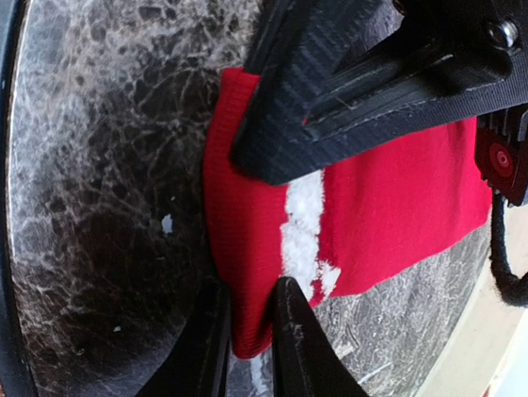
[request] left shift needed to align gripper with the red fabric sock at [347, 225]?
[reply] No.
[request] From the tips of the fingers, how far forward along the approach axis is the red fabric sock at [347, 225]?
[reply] 2.9 centimeters.
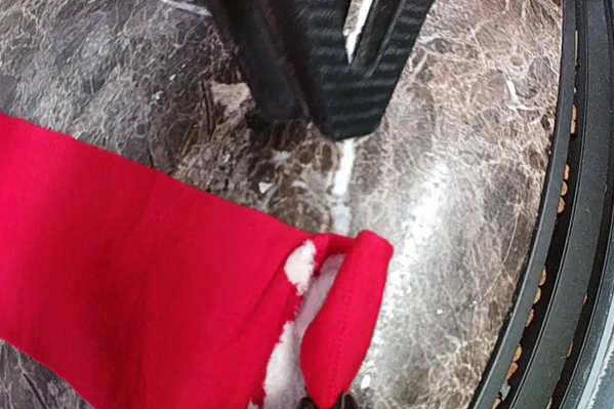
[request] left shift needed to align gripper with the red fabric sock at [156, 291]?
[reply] Yes.
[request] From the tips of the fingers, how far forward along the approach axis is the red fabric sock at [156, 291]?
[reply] 1.8 centimeters.
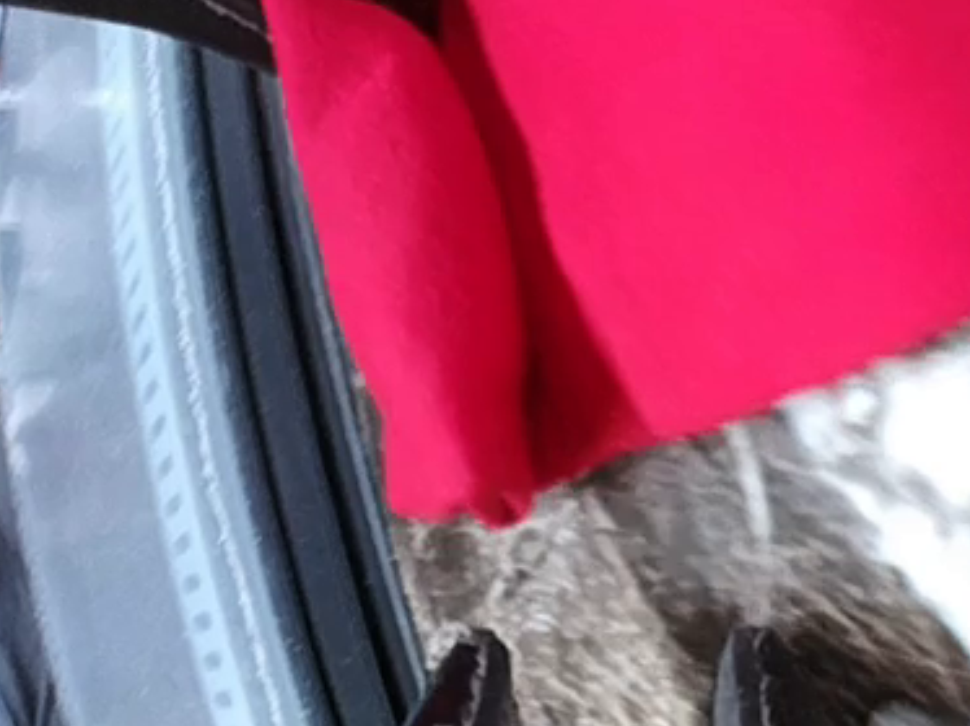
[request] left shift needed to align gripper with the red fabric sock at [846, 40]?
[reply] No.
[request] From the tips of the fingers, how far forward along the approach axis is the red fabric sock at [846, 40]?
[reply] 2.5 centimeters.
